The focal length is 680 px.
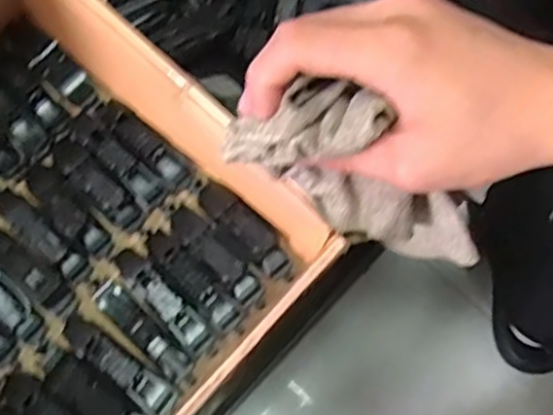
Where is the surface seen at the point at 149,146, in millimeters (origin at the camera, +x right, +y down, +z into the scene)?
(-79, -38, 419)

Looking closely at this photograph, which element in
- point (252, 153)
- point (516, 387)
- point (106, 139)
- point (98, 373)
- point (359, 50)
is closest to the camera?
point (359, 50)

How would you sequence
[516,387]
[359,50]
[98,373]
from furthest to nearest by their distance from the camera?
[516,387]
[98,373]
[359,50]

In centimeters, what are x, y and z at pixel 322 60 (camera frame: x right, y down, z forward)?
(1.8, -5.7, 26.5)

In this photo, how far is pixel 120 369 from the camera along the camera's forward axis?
380 millimetres

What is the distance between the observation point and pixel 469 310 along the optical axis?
33.66 inches

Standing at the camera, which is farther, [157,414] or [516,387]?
[516,387]

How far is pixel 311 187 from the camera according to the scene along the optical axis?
1.085 feet

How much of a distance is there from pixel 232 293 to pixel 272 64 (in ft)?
0.549

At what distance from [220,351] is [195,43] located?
0.663 feet

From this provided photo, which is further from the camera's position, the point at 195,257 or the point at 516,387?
the point at 516,387

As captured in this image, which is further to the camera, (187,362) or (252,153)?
(187,362)

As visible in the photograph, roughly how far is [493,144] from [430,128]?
2.8cm

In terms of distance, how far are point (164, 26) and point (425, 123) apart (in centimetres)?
24.2

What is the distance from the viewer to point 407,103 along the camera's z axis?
10.61 inches

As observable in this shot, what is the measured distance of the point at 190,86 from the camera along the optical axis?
34.9 cm

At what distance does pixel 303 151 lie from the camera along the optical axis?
0.958 feet

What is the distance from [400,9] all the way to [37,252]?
257 mm

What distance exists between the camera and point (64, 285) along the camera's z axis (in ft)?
1.355

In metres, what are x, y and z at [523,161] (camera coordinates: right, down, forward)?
(0.103, -0.019, 0.283)

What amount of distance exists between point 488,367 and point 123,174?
1.903 feet

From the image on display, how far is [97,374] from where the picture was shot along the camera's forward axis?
0.379 meters

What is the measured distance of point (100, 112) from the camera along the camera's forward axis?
1.458ft
